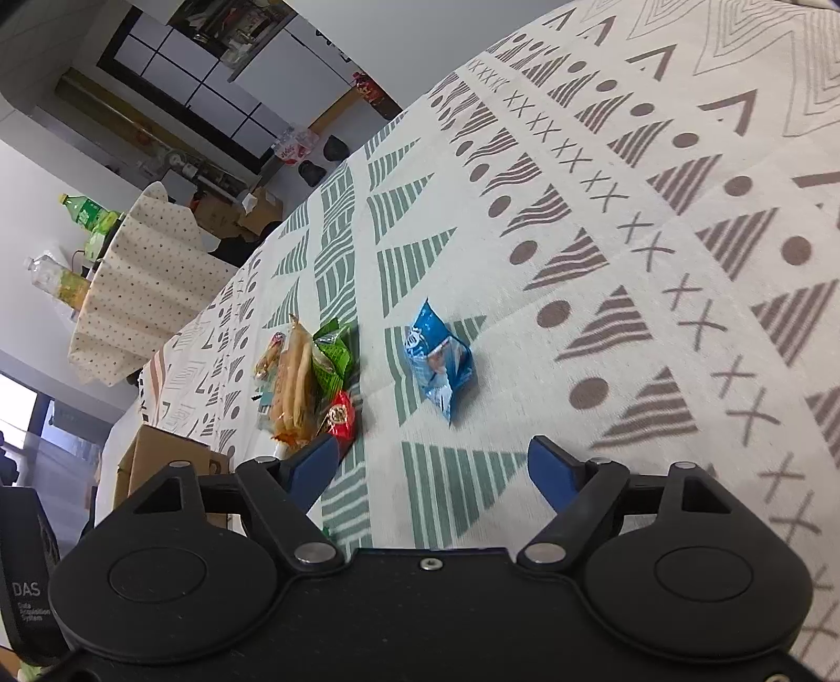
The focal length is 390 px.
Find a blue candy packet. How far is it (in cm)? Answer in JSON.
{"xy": [439, 358], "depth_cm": 19.8}
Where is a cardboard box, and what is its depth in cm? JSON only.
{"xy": [153, 448], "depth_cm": 27.6}
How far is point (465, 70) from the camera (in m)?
0.37
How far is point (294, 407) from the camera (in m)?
0.24
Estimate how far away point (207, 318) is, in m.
0.62
